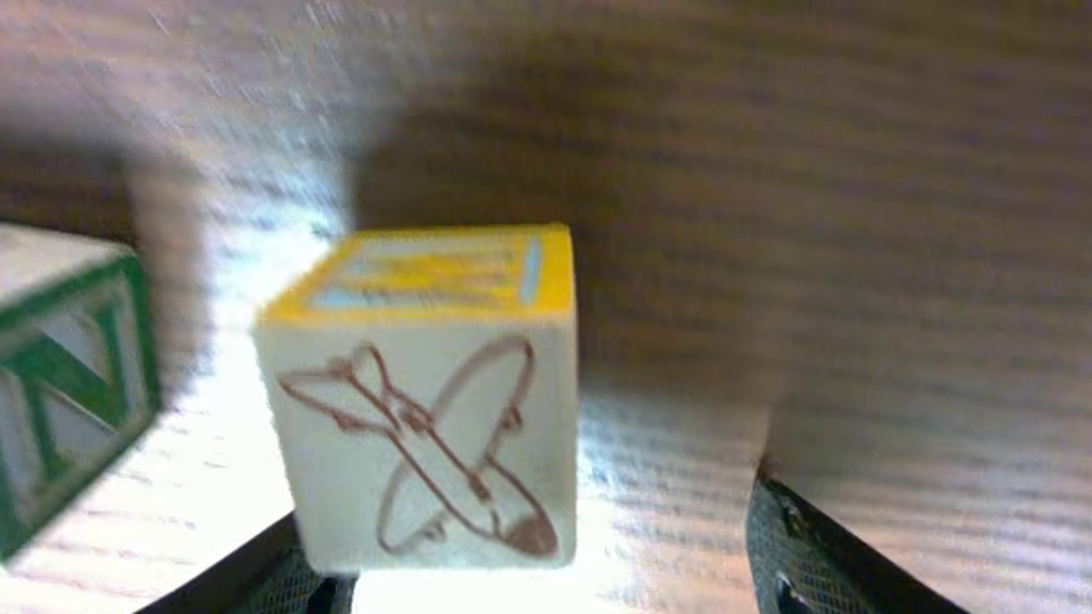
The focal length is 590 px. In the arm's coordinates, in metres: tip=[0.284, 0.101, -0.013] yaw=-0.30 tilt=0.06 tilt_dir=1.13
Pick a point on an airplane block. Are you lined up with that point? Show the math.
Airplane block: at (423, 407)
Spot straight below the gripper: (544, 524)
Offset right in the picture: about -0.011 m
Offset up in the picture: about 0.039 m
Picture right, in the arm's axes = (cos(yaw), sin(yaw)) = (cos(-0.30), sin(-0.30)) = (0.955, -0.296)
Picture up, in the arm's axes = (-sin(yaw), cos(yaw)) = (0.296, 0.955)
Move = offset right * picture right + offset up * picture up = -0.011 * (0.955, -0.296) + 0.039 * (0.296, 0.955) = (0.001, 0.041) m
New position = tip + move = (0.284, 0.101) + (0.001, 0.041) = (0.285, 0.142) m
Distance to move = sqrt(0.001^2 + 0.041^2) = 0.041 m
Lined up (within 0.02 m)? 0.041 >= 0.02, so no
